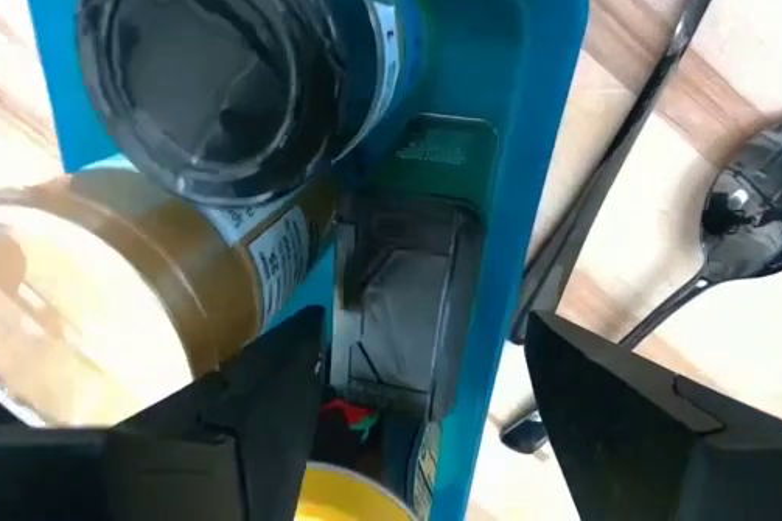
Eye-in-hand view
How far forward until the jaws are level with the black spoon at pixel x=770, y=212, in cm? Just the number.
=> 5.4
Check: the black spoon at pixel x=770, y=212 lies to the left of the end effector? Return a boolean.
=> False
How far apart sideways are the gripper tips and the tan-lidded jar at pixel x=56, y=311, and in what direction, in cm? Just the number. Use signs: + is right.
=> -7.2
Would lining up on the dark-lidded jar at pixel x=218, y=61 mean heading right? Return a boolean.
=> False
